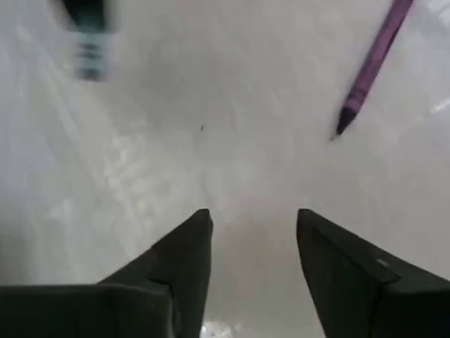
Euclidean distance, fingertips → the purple crayon in centimeters? -> 9.3 cm
